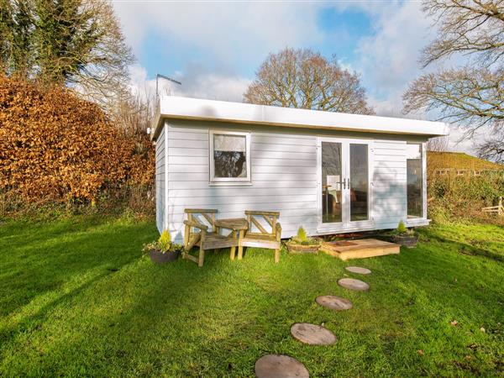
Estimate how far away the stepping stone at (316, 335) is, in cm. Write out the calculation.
Opposite edges: (290, 331), (336, 339)
Actual span ≈ 39.9 cm
Span in pixels = √((336 − 290)² + (339 − 331)²) = 47 px
Focal length ≈ 290 px
Distance from the camera = focal length × actual span ÷ span in pixels = 290 × 39.9 ÷ 47 = 246.2 cm
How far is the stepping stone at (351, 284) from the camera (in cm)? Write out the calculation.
Opposite edges: (337, 281), (369, 287)
Actual span ≈ 40.8 cm
Span in pixels = √((369 − 337)² + (287 − 281)²) = 33 px
Distance from the camera = focal length × actual span ÷ span in pixels = 290 × 40.8 ÷ 33 = 358.5 cm
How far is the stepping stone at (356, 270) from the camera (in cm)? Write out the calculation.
Opposite edges: (345, 268), (371, 272)
Actual span ≈ 38.6 cm
Span in pixels = √((371 − 345)² + (272 − 268)²) = 26 px
Distance from the camera = focal length × actual span ÷ span in pixels = 290 × 38.6 ÷ 26 = 430.5 cm
